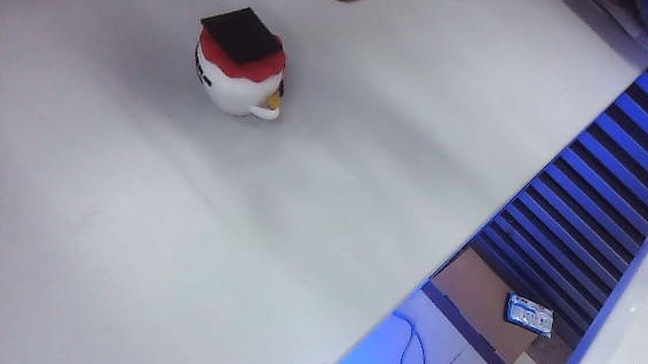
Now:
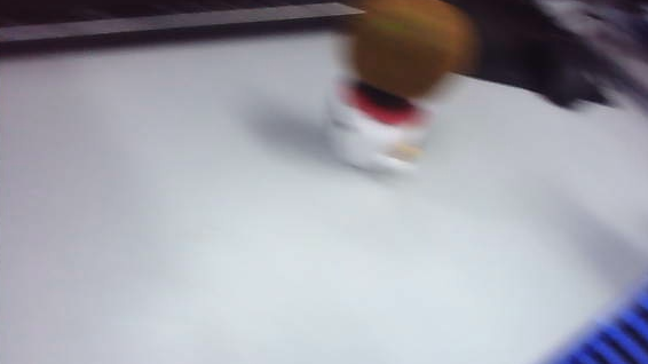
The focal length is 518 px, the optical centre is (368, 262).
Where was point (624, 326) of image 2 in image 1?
[546, 179]
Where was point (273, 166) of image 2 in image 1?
[146, 131]
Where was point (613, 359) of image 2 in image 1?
[536, 210]
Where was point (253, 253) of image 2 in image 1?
[137, 235]
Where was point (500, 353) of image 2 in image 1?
[372, 290]
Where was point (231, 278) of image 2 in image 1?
[119, 266]
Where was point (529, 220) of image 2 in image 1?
[409, 145]
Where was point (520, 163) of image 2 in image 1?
[405, 76]
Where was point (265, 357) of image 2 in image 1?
[159, 336]
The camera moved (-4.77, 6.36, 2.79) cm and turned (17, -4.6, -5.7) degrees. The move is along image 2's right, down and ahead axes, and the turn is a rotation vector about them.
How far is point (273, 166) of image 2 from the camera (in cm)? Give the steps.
Match in image 1: (146, 131)
Lens distortion: small
Without the rotation = (146, 131) rotated by (-17, 4.6, 5.7) degrees = (206, 271)
Shift in y = 271 - 166 = 105 px
Pixels from centre = 271 - 262 = 9 px
Depth = (focal length * move down - pixels from centre * move ahead) / shift = (518 * 6.36 - 9 * 2.79) / 105 = (3294.48 - 25.11) / 105 = 3269.37 / 105 = 31.1 cm
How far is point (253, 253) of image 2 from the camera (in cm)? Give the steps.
Match in image 1: (137, 235)
Lens distortion: small
Without the rotation = (137, 235) rotated by (-17, 4.6, 5.7) degrees = (177, 368)
Shift in y = 368 - 253 = 115 px
Pixels from centre = 368 - 262 = 106 px
Depth = (focal length * move down - pixels from centre * move ahead) / shift = (518 * 6.36 - 106 * 2.79) / 115 = (3294.48 - 295.74) / 115 = 2998.74 / 115 = 26.1 cm
